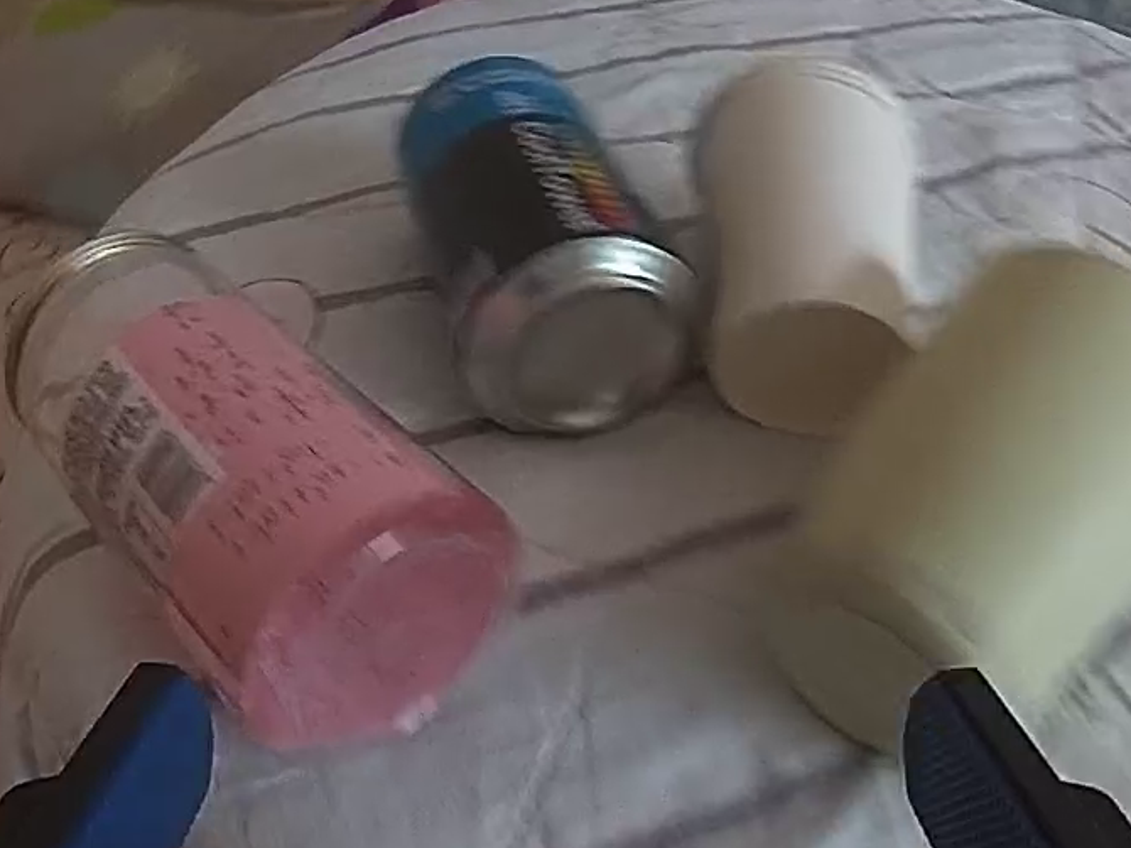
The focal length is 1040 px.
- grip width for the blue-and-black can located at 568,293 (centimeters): 5.5
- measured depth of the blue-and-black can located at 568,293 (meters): 0.244
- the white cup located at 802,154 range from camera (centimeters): 27.2
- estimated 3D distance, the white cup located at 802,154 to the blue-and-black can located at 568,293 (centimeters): 8.2
